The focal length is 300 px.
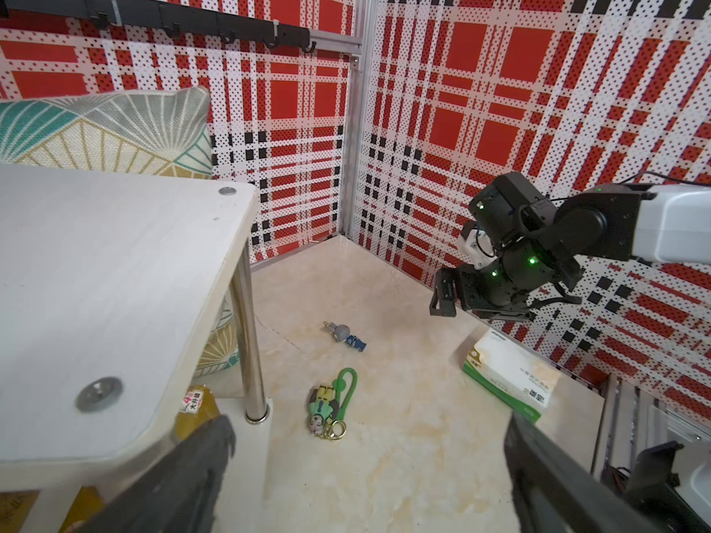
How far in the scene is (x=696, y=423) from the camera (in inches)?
20.29

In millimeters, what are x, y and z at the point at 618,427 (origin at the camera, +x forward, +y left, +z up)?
(498, -447, -255)

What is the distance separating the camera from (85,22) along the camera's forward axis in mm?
392

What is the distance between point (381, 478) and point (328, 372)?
17.2 centimetres

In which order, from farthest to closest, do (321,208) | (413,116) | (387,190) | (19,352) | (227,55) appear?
(321,208), (387,190), (413,116), (227,55), (19,352)

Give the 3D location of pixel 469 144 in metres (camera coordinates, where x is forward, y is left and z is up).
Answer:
(0.628, -0.242, 0.243)

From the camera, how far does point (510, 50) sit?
523 mm

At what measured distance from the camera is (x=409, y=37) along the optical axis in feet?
2.081

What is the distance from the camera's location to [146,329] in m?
0.126

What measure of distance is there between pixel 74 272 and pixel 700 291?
2.475 feet

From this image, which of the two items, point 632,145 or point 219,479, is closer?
point 219,479

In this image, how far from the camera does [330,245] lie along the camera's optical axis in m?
0.853

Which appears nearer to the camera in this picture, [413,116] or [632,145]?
[632,145]

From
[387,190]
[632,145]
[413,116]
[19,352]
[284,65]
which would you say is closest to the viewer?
[19,352]

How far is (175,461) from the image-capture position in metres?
0.073

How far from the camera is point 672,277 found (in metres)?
0.477

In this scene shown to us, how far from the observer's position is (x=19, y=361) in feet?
0.361

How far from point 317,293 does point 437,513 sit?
42.8 cm

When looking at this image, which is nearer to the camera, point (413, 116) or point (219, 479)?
point (219, 479)

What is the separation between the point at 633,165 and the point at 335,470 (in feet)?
2.059

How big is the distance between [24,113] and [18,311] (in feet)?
0.727

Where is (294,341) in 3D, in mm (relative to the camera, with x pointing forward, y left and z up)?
(569, 113, -132)

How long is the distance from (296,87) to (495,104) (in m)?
0.412
